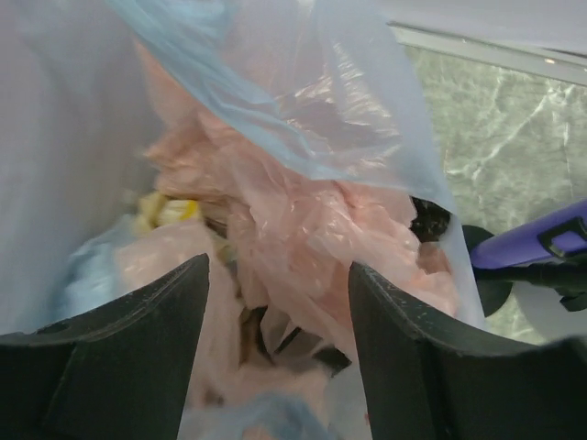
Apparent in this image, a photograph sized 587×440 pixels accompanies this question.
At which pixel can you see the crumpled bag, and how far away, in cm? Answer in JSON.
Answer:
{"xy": [303, 202], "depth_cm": 15.6}

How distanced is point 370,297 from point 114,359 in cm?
7.0

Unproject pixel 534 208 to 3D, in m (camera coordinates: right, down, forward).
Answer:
(0.314, -0.018, 0.461)

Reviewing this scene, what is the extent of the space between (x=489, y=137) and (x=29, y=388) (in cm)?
52.5

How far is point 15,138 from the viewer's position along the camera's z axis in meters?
0.142

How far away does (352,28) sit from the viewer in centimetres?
13.1

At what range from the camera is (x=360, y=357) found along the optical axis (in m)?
0.122

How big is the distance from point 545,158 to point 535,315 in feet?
0.676

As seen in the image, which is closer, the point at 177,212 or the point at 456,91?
the point at 177,212

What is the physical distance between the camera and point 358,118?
5.12 inches

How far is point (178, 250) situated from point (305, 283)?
66 mm

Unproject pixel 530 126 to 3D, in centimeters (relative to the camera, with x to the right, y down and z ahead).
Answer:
(31.7, -12.7, 47.3)

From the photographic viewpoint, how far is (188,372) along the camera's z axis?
0.396 feet

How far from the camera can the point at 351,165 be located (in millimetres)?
133

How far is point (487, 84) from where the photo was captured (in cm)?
47.3

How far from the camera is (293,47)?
123mm

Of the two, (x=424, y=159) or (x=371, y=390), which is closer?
(x=371, y=390)

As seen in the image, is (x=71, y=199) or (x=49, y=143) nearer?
(x=49, y=143)
